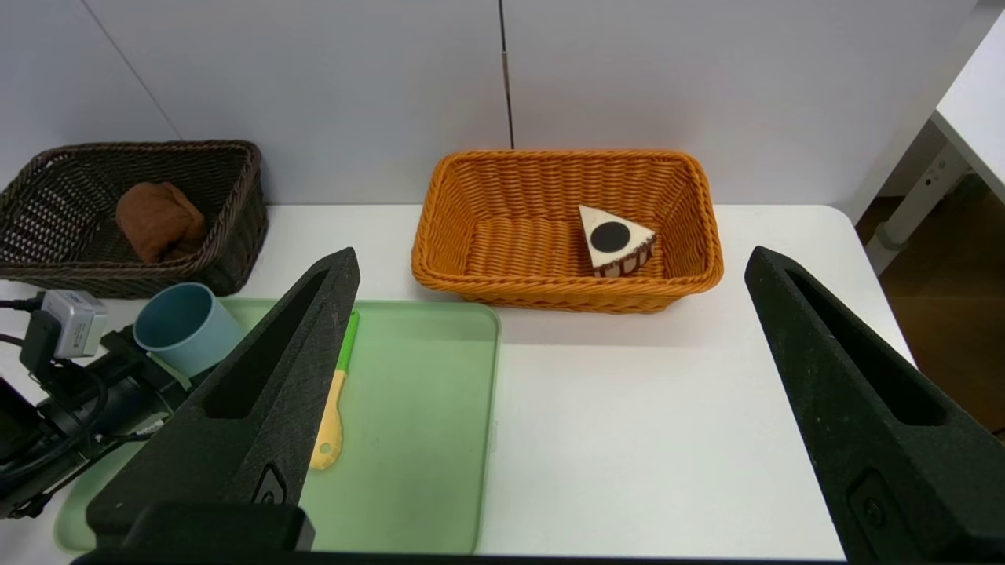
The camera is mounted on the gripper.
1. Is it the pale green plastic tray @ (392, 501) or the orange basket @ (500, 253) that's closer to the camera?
pale green plastic tray
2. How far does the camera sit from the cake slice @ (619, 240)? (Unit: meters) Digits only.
0.523
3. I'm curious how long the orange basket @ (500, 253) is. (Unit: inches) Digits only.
11.7
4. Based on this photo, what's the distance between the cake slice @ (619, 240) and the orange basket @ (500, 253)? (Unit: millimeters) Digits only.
145
